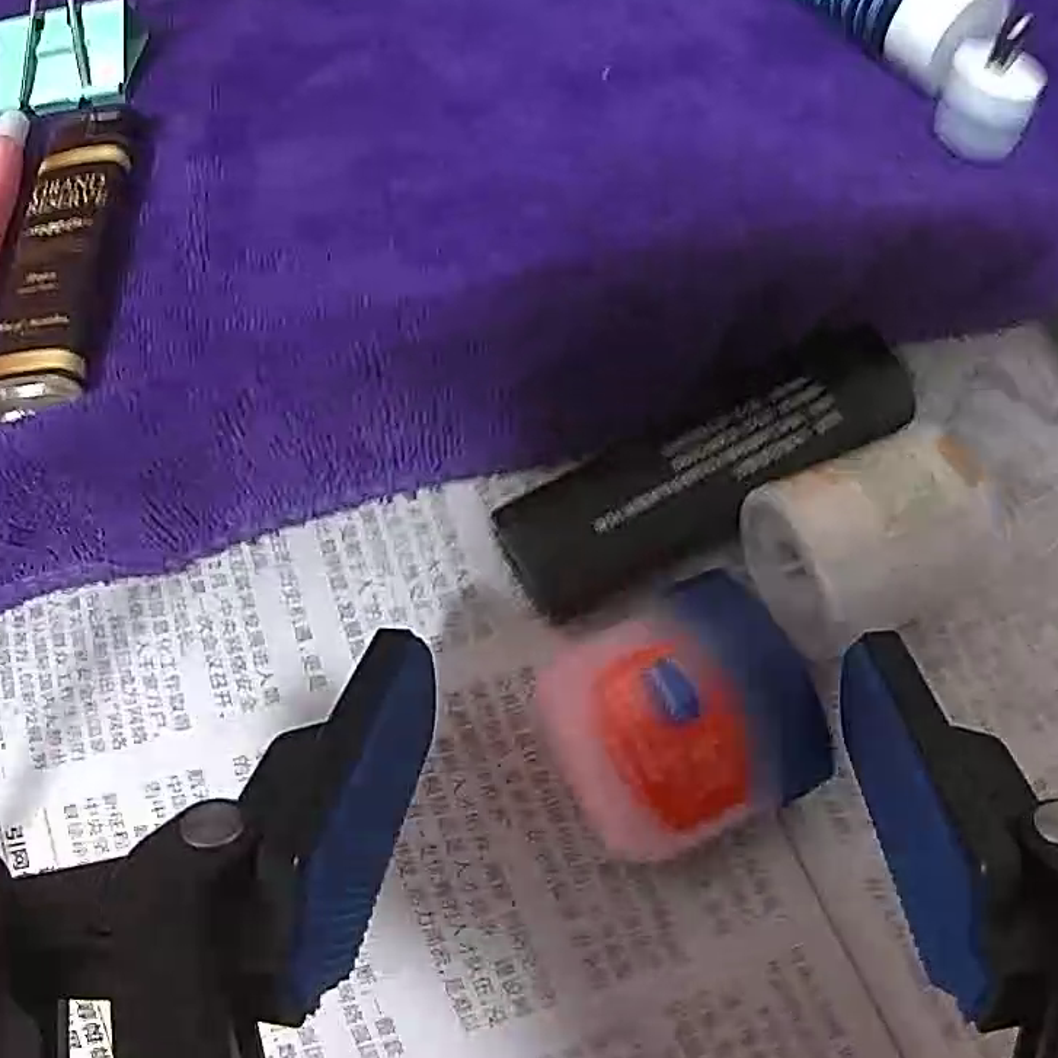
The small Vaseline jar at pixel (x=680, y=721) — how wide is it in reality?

3.6 centimeters

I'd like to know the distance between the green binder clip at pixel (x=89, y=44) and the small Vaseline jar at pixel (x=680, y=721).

20.8 centimeters

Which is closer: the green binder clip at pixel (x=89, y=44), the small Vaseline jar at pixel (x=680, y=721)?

the small Vaseline jar

